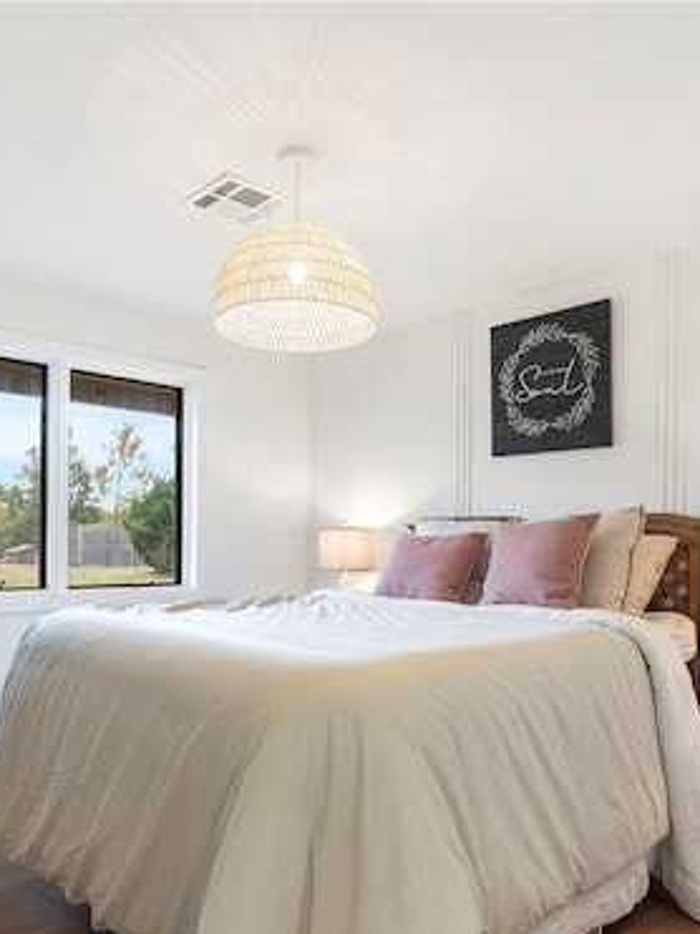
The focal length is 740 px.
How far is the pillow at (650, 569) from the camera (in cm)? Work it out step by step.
Edges: (663, 534), (625, 613)
Physical size ≈ 33.5 cm
Size in the image = sqrt((663 - 625)^2 + (613 - 534)^2) = 88 px
Distance from the camera = focal length * physical size / size in the image = 740 * 33.5 / 88 = 281.7 cm
